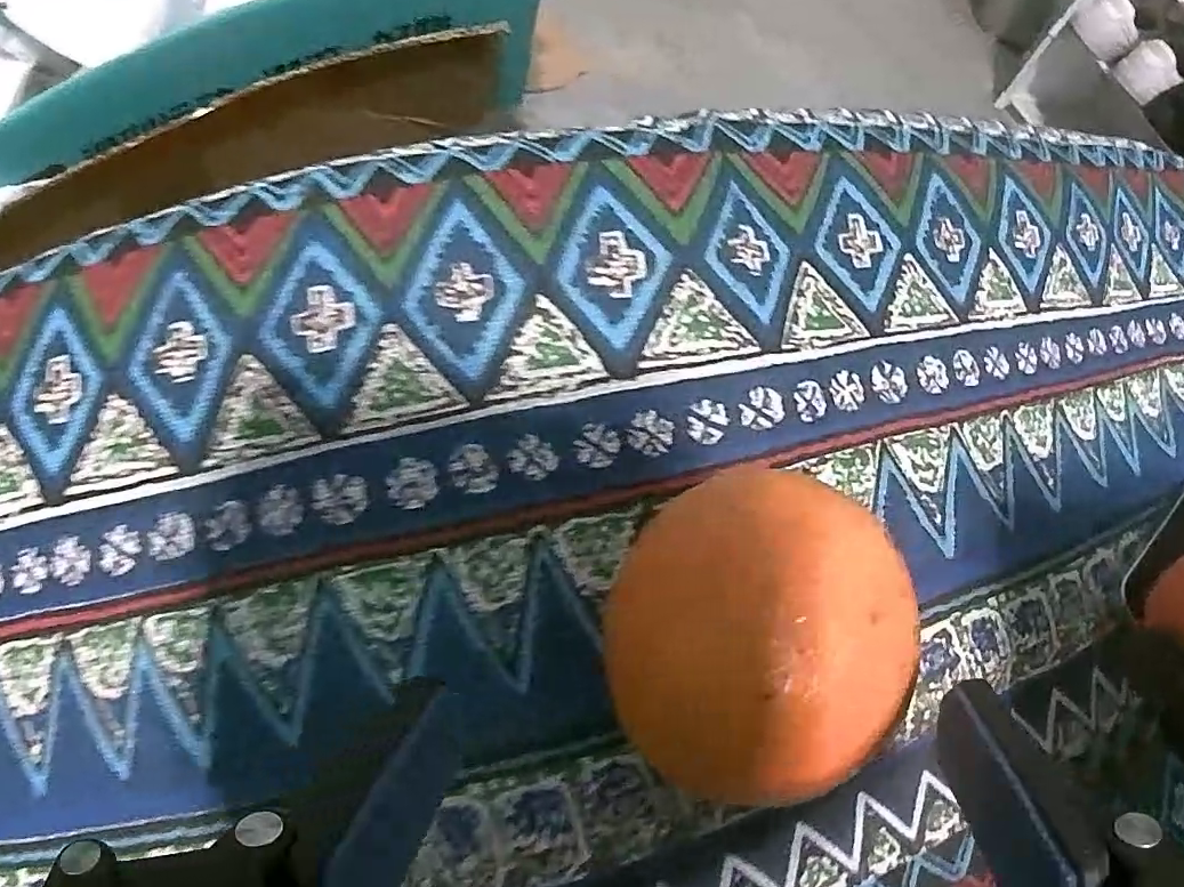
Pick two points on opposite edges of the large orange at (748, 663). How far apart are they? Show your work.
Real span ~ 5.9 cm
Edges: (681, 790), (840, 492)
Apparent span = sqrt((840 - 681)**2 + (790 - 492)**2) = 338 px
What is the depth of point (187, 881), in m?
0.057
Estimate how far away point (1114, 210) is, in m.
0.233
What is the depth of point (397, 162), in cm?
15.0
